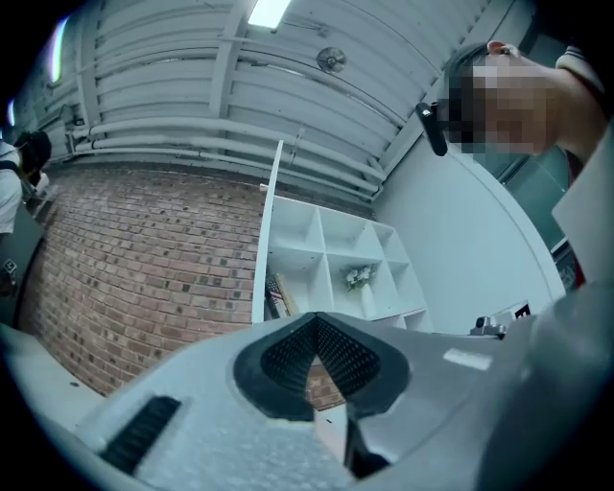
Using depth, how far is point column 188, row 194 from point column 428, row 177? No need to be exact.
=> About 213 centimeters
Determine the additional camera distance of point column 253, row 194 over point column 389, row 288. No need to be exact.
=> About 42 centimeters
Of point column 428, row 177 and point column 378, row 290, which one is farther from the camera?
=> Point column 428, row 177
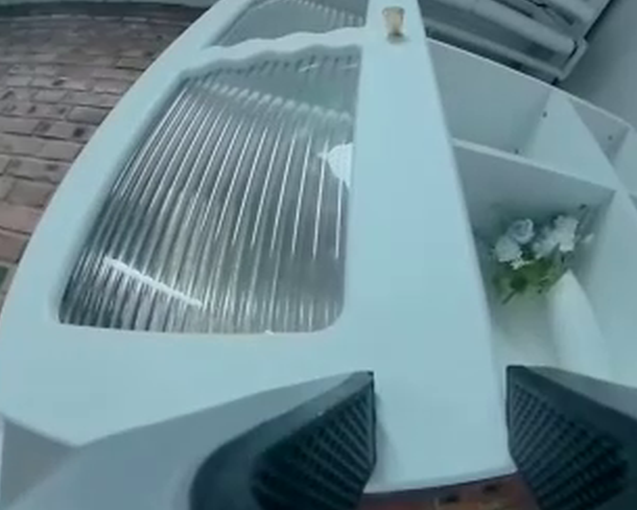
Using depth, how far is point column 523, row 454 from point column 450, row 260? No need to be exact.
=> About 7 centimeters
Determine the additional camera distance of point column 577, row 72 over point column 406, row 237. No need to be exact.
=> About 89 centimeters
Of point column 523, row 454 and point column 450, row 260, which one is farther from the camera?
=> Point column 450, row 260
